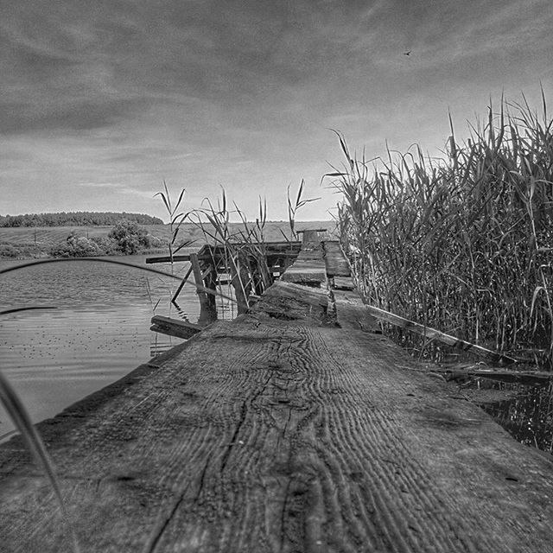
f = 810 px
### Depth to the weathered wooden plank at (440, 336), please. (in meters)
4.57 m from the camera.

### camera to the wet wood at (496, 375) distance pls
(in meters)
4.47 m from the camera.

